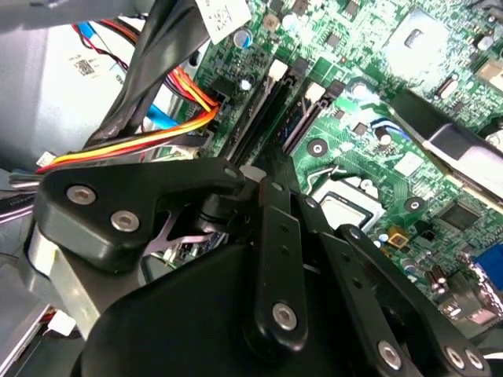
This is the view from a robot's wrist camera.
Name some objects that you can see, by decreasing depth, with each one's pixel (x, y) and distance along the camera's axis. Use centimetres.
- black plastic part: [413, 204], 19.6 cm
- black plastic part: [317, 148], 18.2 cm
- black RAM slot: [301, 129], 17.1 cm
- black RAM slot: [266, 115], 16.9 cm
- black plastic part: [224, 88], 15.1 cm
- green motherboard: [435, 49], 14.9 cm
- white plastic connector: [314, 92], 14.6 cm
- white plastic connector: [277, 69], 14.1 cm
- black cable bundle: [173, 30], 9.5 cm
- black plastic part: [145, 190], 8.8 cm

